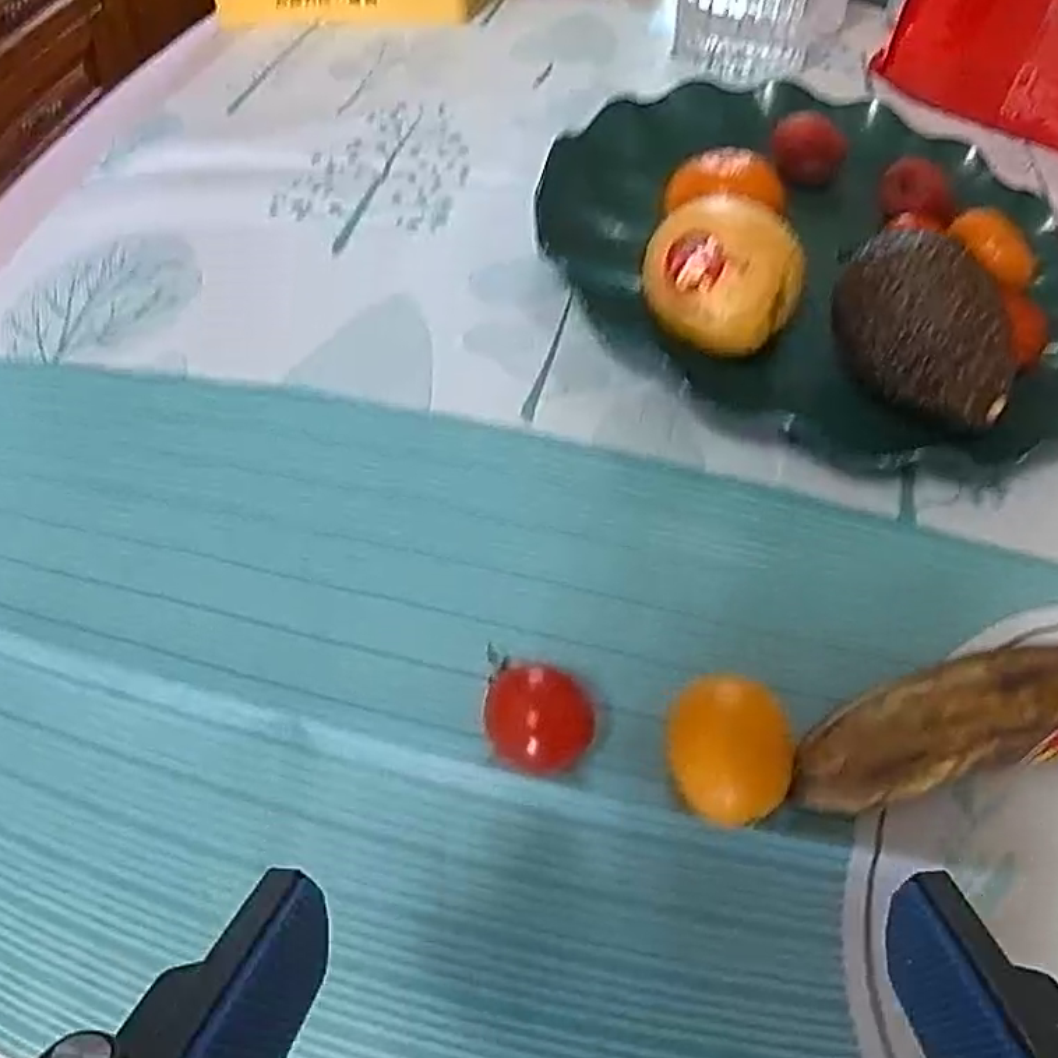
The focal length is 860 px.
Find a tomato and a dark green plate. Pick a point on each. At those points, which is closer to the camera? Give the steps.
Tomato: at (540, 716), depth ~ 20.5 cm
Dark green plate: at (586, 270), depth ~ 27.6 cm
Compare the depths: 20.5 < 27.6
Closer: tomato
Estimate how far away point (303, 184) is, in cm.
32.7
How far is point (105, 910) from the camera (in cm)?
19.6
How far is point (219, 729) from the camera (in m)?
0.220
